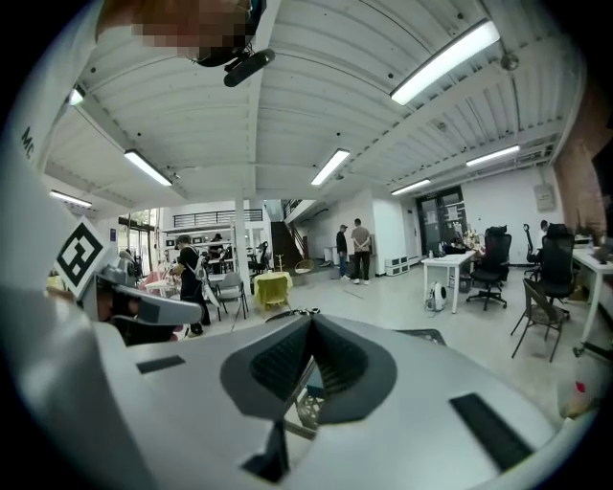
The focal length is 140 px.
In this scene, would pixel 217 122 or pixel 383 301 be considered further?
pixel 383 301

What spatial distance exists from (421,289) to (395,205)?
2983 millimetres

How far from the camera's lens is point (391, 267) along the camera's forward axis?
3923 millimetres

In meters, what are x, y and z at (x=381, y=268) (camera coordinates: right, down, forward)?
(2.084, 0.738, 4.073)

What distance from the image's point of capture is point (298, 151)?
2.401 meters

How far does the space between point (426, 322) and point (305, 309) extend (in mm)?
1811

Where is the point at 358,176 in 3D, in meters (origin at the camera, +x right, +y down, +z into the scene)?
(1.197, -1.740, 3.441)

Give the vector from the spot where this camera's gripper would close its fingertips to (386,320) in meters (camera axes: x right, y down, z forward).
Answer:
(1.076, 1.048, 1.707)

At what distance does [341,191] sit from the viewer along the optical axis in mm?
4609

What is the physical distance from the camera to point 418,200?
4.721 m

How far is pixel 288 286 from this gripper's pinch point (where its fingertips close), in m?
2.426

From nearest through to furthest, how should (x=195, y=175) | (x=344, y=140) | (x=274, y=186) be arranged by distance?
(x=344, y=140) < (x=195, y=175) < (x=274, y=186)

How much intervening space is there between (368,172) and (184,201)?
5.091 metres

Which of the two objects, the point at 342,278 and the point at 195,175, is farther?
the point at 342,278

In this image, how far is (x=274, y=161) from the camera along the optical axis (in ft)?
8.587

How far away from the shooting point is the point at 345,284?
382.5 centimetres

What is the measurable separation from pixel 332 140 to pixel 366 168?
1.414m

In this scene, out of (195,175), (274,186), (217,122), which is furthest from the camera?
(274,186)

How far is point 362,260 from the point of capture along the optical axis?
12.340 feet

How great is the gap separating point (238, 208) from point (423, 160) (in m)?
4.861

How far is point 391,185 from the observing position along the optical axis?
4.141 meters

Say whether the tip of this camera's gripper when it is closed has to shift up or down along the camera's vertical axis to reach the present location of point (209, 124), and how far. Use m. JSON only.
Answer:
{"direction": "up", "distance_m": 1.673}

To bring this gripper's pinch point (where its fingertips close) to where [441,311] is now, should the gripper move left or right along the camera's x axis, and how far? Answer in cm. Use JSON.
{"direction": "right", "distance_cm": 192.8}

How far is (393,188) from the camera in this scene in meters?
4.145

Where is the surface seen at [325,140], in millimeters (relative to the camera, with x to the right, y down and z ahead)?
(217, -1747, 2125)

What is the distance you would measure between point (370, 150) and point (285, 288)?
297.1 cm

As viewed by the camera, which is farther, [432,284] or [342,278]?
[342,278]
